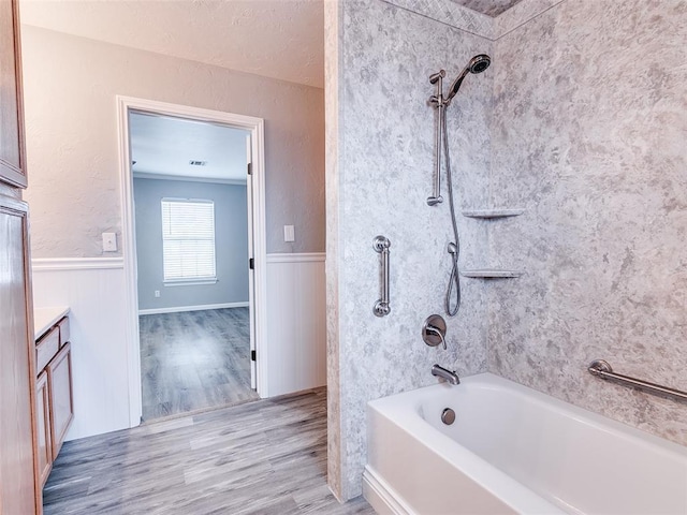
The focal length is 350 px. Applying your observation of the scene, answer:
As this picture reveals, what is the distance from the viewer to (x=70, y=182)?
209 cm

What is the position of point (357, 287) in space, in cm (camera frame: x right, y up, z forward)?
(7, -14, 160)

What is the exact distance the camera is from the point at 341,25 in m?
1.50

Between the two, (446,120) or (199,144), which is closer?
(446,120)

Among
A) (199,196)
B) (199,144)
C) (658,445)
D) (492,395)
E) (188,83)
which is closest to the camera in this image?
(658,445)

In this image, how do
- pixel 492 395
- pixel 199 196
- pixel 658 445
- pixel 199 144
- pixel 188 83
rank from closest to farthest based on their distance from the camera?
pixel 658 445, pixel 492 395, pixel 188 83, pixel 199 144, pixel 199 196

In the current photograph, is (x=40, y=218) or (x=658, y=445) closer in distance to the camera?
(x=658, y=445)

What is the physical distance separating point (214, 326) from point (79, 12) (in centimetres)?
399

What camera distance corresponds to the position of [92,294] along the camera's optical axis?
2160mm

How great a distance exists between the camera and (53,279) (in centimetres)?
207

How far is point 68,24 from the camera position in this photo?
6.42 feet

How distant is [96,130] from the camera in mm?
2119

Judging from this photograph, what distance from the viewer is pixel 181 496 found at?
1.66 metres

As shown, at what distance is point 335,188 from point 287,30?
1.18 meters

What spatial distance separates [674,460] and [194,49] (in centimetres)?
309

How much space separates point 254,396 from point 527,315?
6.73 feet

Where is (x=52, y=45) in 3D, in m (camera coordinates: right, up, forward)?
(-1.70, 1.24, 2.01)

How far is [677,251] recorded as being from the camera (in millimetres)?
1245

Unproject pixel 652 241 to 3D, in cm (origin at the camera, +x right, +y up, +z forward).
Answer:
(117, 6, 131)

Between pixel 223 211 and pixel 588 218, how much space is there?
585cm

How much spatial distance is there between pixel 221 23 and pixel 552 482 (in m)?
2.84

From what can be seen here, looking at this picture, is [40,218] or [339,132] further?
[40,218]

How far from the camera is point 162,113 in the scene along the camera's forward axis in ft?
7.48
